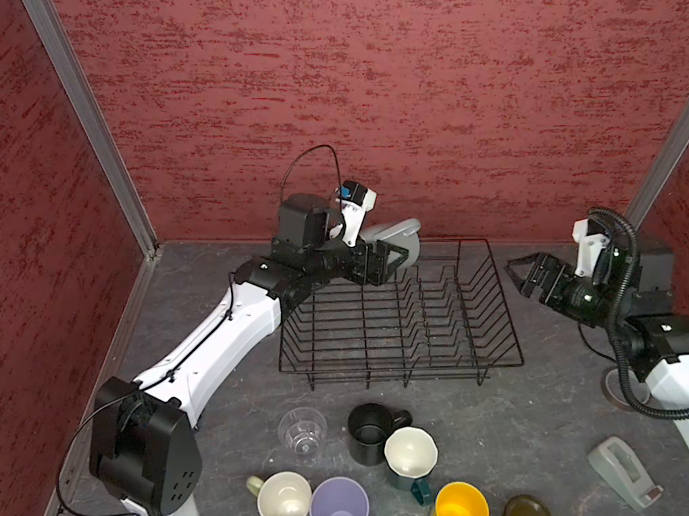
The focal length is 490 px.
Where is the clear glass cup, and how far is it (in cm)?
(302, 432), 91.5 cm
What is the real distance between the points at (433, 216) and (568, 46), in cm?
46.0
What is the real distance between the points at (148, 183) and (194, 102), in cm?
26.2
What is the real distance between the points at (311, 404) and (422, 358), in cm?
23.7
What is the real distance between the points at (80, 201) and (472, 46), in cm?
81.2
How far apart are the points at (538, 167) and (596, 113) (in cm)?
15.5
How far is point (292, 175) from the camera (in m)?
1.11
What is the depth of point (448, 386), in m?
0.99
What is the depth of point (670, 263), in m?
0.56
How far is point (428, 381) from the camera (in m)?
0.99
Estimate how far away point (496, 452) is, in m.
0.91
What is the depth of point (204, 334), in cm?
52.9
